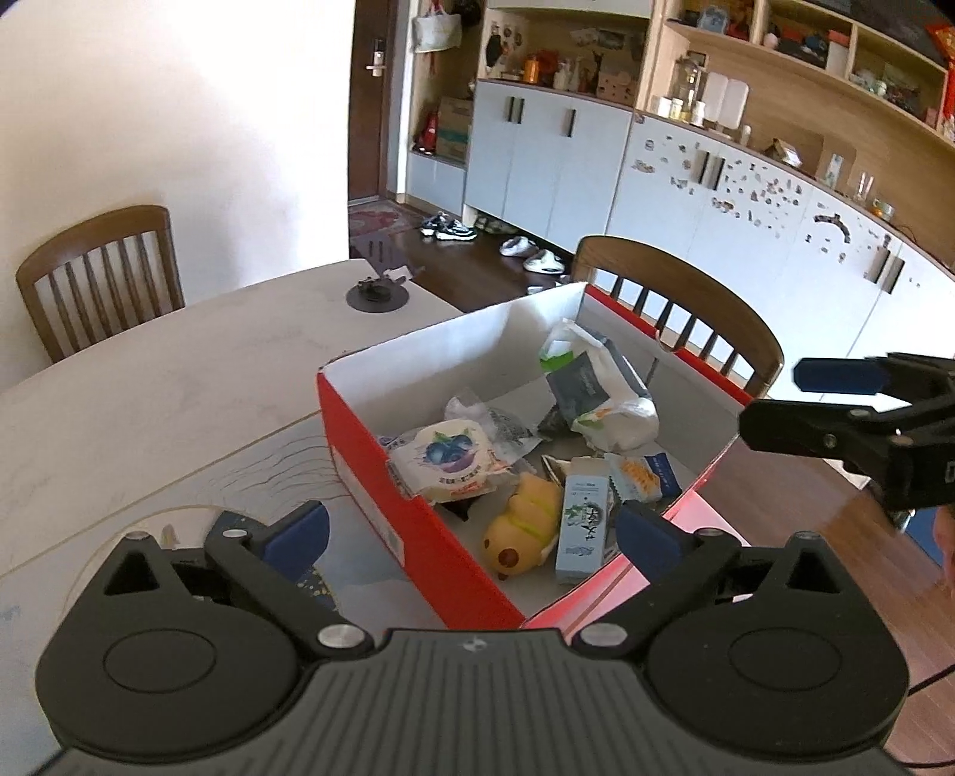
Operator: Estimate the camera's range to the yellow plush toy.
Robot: 28.5 centimetres
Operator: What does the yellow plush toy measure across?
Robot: 4.2 centimetres
